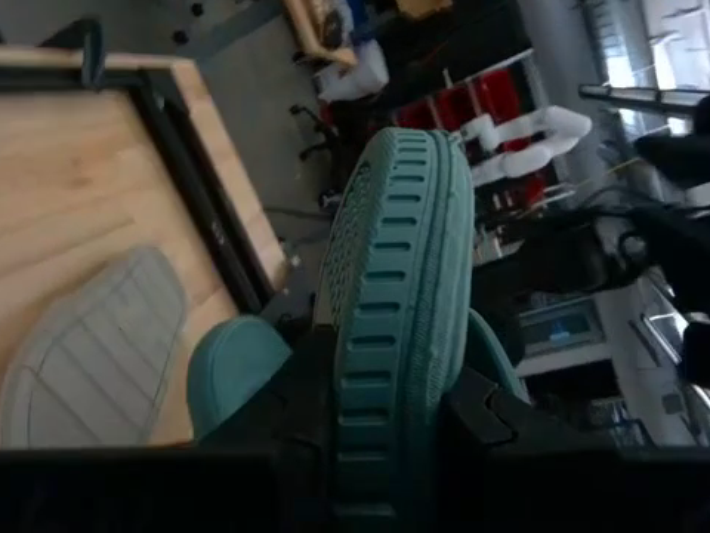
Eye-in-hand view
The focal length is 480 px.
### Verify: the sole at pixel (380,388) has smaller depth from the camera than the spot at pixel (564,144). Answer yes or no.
yes

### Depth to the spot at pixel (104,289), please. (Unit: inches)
13.4 in

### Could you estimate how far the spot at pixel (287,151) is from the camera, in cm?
333.9 cm

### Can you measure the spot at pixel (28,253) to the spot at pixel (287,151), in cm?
309.7 cm

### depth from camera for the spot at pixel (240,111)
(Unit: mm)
2814 mm

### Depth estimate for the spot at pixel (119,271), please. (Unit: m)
0.366 m

